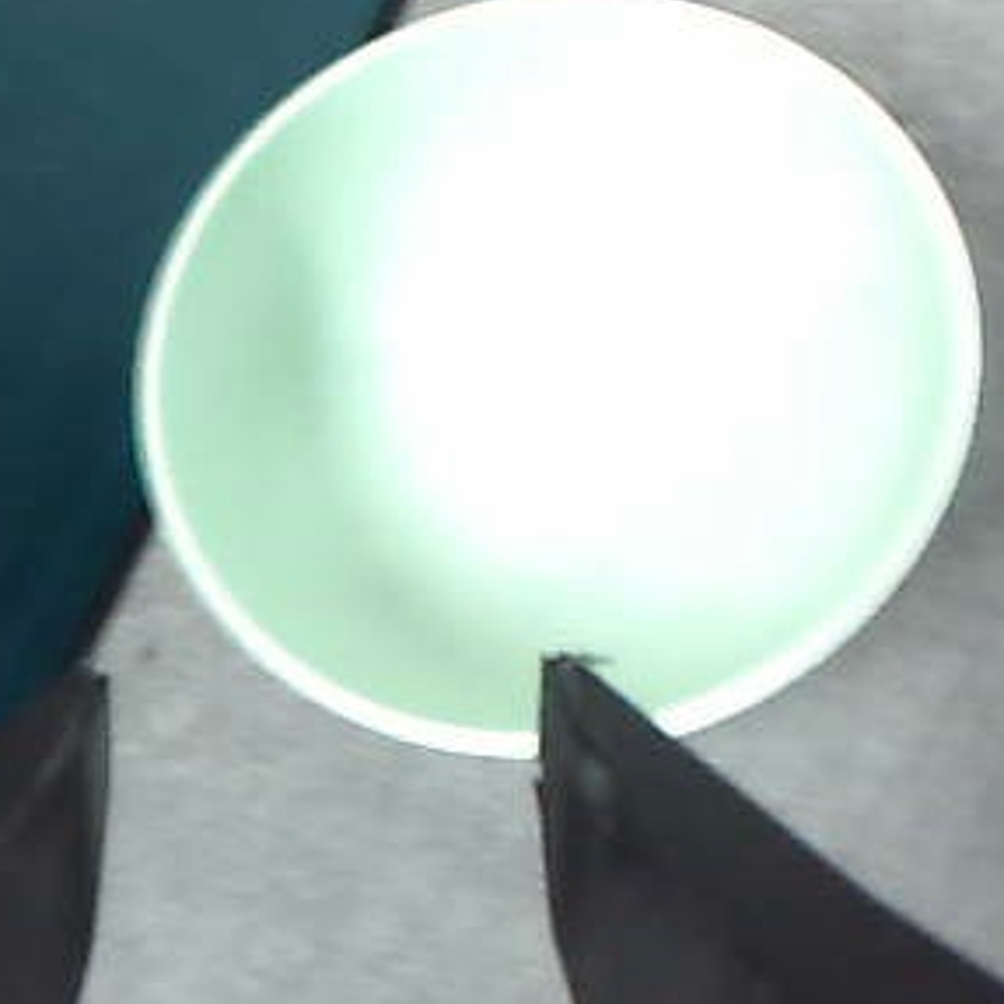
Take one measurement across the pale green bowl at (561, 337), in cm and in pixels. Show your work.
Actual span ≈ 13.9 cm
Edge pixels: (137, 434), (974, 307)
Apparent span = √((974 − 137)² + (434 − 307)²) = 847 px
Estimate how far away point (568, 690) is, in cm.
11.8
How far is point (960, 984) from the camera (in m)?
0.078
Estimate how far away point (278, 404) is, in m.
0.314
